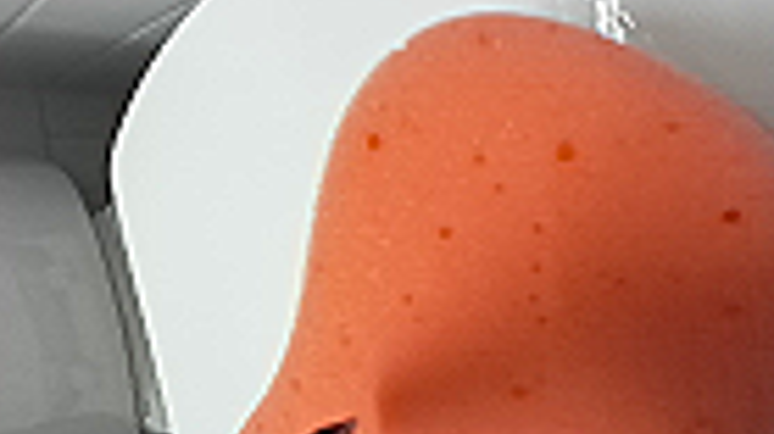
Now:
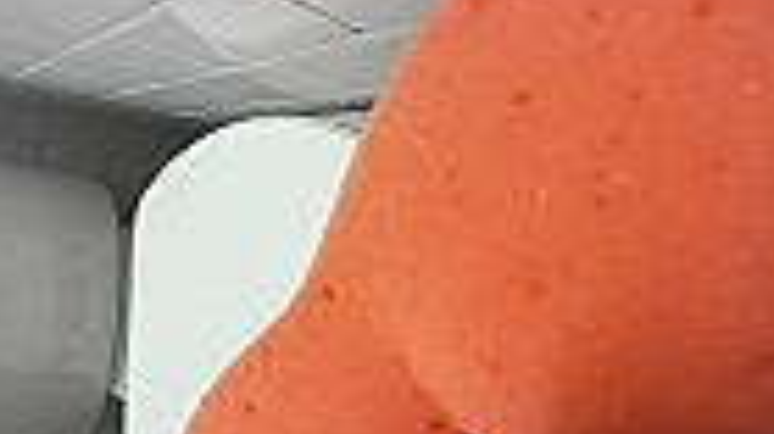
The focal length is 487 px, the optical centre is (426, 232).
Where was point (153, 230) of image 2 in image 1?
[140, 194]
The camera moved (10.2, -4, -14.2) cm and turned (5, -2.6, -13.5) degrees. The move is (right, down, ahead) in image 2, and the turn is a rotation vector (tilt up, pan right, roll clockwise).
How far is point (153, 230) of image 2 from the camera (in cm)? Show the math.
In image 1: (140, 194)
Lens distortion: small
Without the rotation = (140, 194) rotated by (-5, 2.6, 13.5) degrees = (182, 176)
Shift in y = 176 - 230 = -54 px
Pixels from centre = 176 - 232 = -56 px
Depth = (focal length · move down - pixels from centre · move ahead) / shift = (487 · (-4) - (-56) · (-14.2)) / (-54) = (-1948 - 795.2) / (-54) = -2743.2 / (-54) = 50.8 cm
